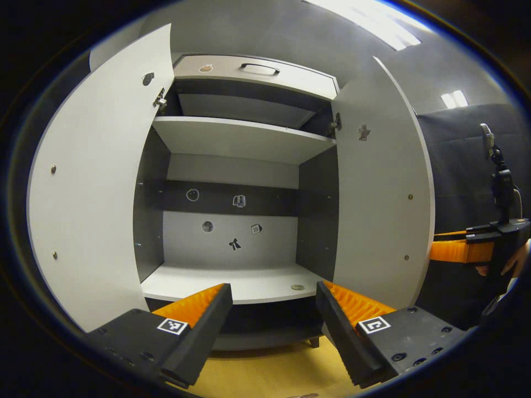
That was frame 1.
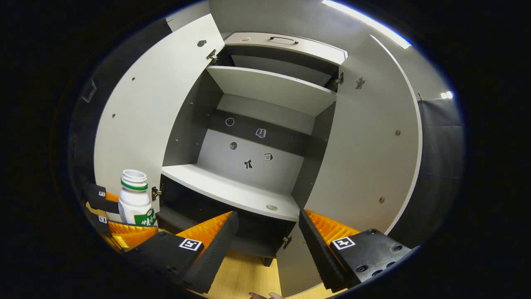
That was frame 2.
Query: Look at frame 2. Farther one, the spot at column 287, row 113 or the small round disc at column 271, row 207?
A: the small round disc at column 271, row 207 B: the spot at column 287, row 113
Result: B: the spot at column 287, row 113
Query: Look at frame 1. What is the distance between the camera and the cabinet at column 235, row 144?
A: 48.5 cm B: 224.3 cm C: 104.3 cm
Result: A: 48.5 cm
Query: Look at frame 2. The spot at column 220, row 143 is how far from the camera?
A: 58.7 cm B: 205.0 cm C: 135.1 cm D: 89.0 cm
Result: A: 58.7 cm
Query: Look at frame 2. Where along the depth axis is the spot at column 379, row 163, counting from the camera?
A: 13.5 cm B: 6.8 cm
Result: A: 13.5 cm
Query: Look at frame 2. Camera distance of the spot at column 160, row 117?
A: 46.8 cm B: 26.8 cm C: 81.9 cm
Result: B: 26.8 cm
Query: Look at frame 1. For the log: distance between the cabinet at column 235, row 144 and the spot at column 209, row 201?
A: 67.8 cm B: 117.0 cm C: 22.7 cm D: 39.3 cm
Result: C: 22.7 cm
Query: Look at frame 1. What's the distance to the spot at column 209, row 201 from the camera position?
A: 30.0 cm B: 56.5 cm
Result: B: 56.5 cm
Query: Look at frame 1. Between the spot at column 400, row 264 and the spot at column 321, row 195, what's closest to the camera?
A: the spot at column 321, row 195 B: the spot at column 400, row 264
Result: B: the spot at column 400, row 264
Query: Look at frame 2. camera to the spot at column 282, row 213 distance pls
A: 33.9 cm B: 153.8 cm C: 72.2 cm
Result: A: 33.9 cm
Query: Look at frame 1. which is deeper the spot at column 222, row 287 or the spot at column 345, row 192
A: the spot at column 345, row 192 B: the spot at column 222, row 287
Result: A: the spot at column 345, row 192
